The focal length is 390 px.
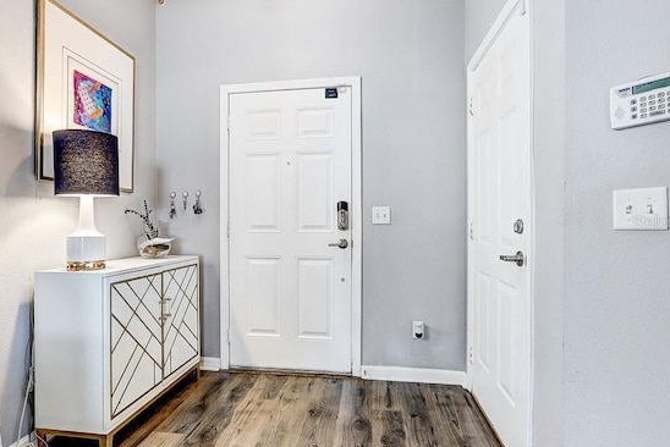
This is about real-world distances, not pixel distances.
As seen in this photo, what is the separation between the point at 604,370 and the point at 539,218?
513 mm

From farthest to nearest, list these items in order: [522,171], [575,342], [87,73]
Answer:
1. [87,73]
2. [522,171]
3. [575,342]

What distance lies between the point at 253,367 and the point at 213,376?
273 mm

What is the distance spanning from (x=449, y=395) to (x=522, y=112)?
1.66 m

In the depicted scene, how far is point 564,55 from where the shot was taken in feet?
4.01

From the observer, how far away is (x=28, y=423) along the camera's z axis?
166 centimetres

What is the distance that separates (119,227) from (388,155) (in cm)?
174

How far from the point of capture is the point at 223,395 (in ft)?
7.55

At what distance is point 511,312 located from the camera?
1733mm

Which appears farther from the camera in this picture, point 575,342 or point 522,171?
point 522,171

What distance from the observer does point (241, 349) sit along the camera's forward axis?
8.76ft

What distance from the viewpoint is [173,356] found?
7.19 feet

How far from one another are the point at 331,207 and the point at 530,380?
59.2 inches

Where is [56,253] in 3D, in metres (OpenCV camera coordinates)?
(-1.35, 0.15, 1.82)

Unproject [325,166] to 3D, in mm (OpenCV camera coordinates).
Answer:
(-66, -379, 2592)

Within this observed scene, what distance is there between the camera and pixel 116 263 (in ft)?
6.66

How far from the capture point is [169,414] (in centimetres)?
205

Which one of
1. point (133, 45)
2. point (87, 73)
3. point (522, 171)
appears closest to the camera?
point (522, 171)

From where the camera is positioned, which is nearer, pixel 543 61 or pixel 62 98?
pixel 543 61

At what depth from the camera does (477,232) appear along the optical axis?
2.29 metres

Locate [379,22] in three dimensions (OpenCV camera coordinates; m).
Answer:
(0.29, -1.32, 2.55)

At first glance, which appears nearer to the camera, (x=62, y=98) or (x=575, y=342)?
(x=575, y=342)

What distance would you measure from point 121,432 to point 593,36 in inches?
98.2
